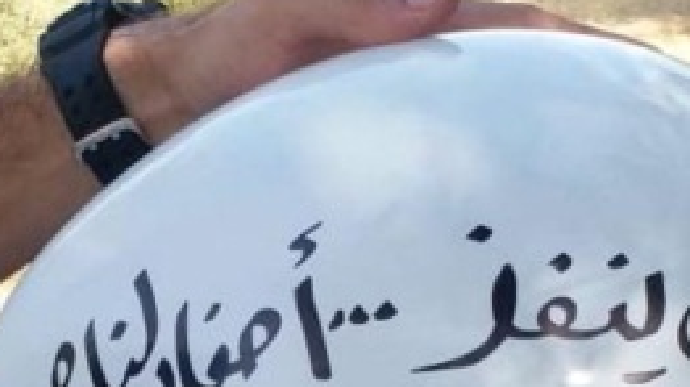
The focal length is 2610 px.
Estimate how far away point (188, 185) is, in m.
0.741
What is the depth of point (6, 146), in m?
0.912
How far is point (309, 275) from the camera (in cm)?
70.8
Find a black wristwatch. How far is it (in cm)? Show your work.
Pixel: (93, 82)
Edge pixels: (85, 1), (104, 182)
Apparent size = sqrt((104 - 85)**2 + (182 - 1)**2) = 182 px
Physical size ~ 6.3 cm
Depth = focal length * physical size / apparent size = 2610 * 6.3 / 182 = 90.3 cm
